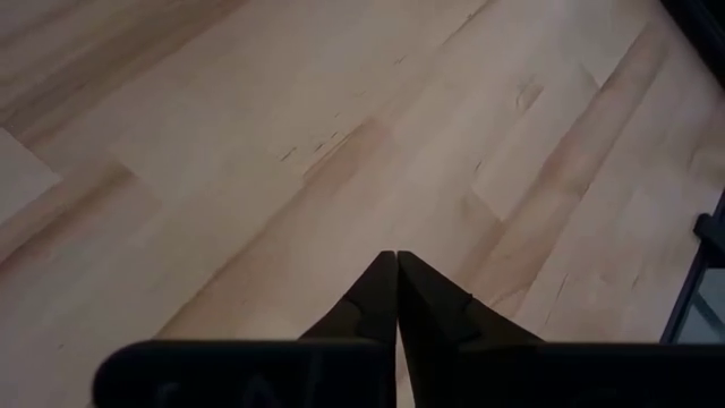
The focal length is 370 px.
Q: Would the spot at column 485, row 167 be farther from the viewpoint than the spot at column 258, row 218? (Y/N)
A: Y
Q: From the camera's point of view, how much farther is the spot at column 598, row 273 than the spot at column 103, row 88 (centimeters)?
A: 11.8
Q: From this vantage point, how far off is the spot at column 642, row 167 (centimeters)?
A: 36.7
